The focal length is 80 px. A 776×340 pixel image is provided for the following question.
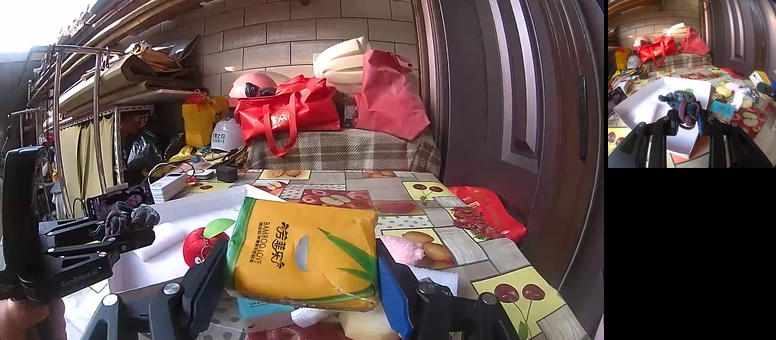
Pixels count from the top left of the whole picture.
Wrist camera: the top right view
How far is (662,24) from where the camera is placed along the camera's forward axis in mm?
823

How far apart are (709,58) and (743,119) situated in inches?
30.42

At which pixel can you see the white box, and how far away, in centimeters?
(647, 98), 27.9 centimeters

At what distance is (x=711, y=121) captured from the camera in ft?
0.24

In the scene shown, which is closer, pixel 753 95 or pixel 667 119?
pixel 667 119

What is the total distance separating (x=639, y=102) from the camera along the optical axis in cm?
24.9

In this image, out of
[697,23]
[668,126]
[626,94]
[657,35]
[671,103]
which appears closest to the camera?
[668,126]

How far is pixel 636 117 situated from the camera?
0.524 feet

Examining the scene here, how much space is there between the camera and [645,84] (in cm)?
41.4

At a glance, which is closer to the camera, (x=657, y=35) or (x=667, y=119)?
(x=667, y=119)

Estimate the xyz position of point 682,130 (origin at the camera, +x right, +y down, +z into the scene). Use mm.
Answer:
(-21, 112, 166)

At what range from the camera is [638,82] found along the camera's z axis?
0.44 m

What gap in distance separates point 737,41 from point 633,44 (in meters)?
1.17

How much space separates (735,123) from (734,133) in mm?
16

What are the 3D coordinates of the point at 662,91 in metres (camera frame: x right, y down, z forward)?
(-0.129, 0.033, 0.335)

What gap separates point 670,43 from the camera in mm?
692

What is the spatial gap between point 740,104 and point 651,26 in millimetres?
1240

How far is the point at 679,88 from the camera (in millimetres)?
361
